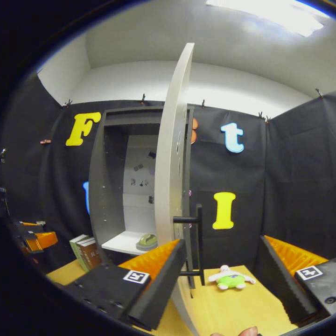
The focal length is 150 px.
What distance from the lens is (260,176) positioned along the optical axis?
3.403 ft

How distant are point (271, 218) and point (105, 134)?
1.222 m

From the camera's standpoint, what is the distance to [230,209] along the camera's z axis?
1000 mm

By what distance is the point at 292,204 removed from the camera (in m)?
0.701

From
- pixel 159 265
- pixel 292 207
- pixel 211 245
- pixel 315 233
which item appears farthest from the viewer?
pixel 211 245

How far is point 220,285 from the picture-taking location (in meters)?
0.497

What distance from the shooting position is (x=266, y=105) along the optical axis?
1.276m

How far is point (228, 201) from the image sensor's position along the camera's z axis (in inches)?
39.83

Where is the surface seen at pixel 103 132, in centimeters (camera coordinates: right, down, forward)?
(-29.1, -16.5, 59.5)

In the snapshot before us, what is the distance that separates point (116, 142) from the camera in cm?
67.2

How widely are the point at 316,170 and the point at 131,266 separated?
1000mm

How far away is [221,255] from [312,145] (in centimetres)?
115.0

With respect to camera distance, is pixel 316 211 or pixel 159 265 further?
pixel 316 211

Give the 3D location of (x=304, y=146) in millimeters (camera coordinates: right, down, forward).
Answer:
(867, -179, 668)

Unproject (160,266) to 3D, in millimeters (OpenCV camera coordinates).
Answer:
(-14, 85, 95)

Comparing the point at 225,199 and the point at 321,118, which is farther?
the point at 225,199

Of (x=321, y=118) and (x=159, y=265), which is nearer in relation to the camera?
(x=159, y=265)

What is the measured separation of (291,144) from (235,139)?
45.2cm

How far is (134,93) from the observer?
115.0 cm

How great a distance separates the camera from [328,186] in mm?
448

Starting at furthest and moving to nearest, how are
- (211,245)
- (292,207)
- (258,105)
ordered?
1. (258,105)
2. (211,245)
3. (292,207)

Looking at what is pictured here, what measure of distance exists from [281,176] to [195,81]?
1294 mm

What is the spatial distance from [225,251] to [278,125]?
128.4 centimetres
